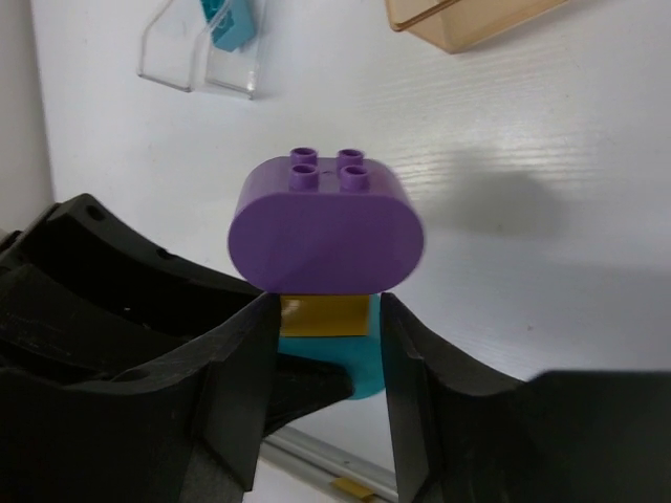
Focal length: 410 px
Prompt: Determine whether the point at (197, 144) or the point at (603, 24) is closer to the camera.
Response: the point at (603, 24)

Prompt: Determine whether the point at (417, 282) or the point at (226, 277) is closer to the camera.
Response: the point at (226, 277)

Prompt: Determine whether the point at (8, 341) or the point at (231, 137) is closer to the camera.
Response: the point at (8, 341)

